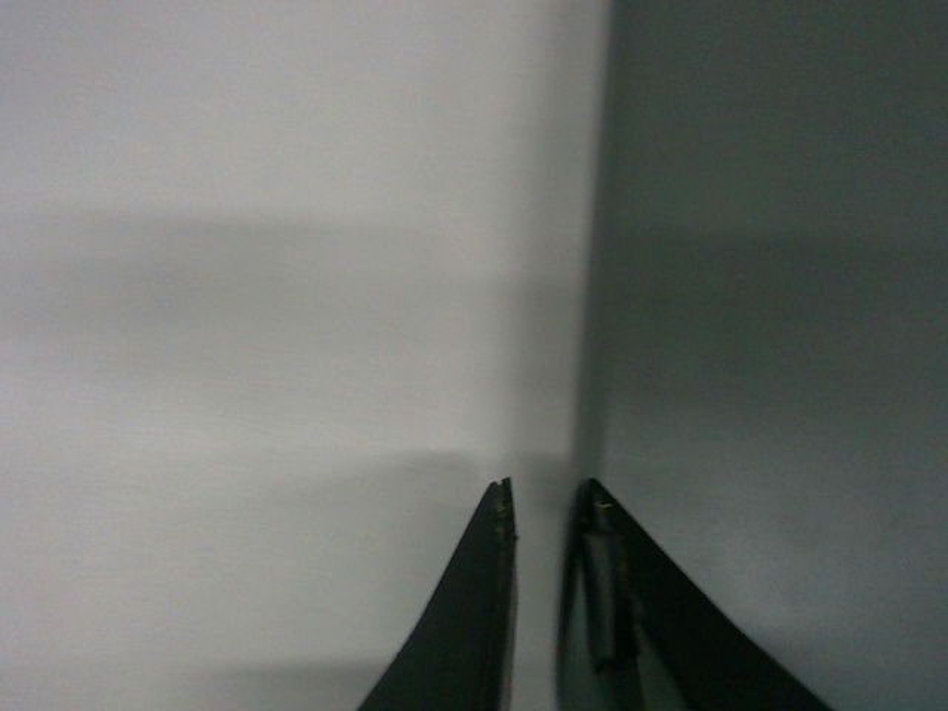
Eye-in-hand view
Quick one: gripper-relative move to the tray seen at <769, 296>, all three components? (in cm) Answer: right: 4.2, up: 2.6, forward: 2.4
